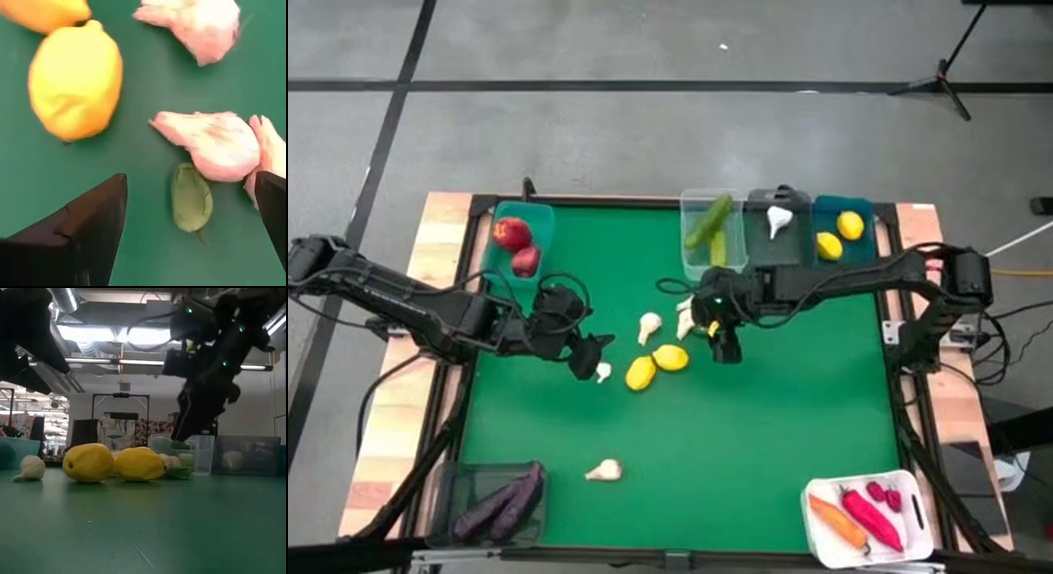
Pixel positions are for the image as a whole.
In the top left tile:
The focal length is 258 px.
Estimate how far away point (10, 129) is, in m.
0.182
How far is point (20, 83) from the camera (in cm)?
18.7
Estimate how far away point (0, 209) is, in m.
0.174
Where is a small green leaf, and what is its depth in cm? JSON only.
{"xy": [191, 198], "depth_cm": 17.0}
